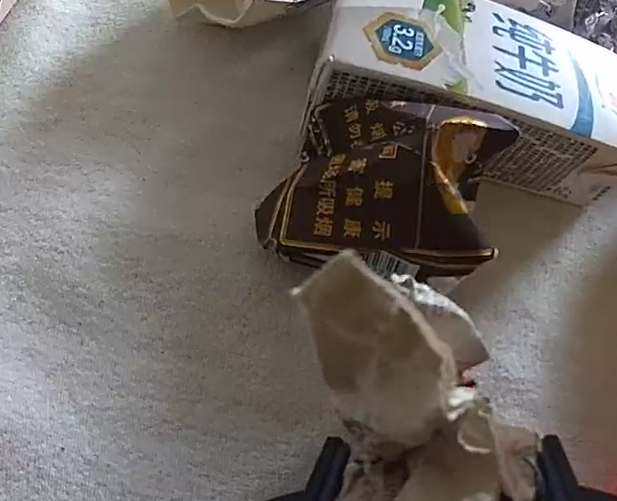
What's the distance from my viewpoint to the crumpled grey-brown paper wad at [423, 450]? about 9.3 cm
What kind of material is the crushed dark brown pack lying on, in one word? Cloth
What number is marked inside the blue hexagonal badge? 3.2
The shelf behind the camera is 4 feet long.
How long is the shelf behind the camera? 4 feet
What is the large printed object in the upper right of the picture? It is a white milk carton with Chinese writing on it.
